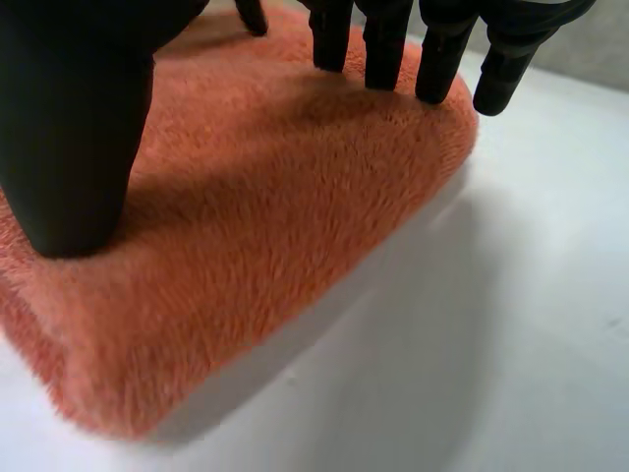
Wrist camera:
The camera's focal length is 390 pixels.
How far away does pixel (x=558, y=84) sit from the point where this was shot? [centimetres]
47.5
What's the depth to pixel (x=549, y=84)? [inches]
18.4
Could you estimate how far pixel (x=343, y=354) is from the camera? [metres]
0.143
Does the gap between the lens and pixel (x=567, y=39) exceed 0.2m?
yes
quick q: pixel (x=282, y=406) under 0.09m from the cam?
no
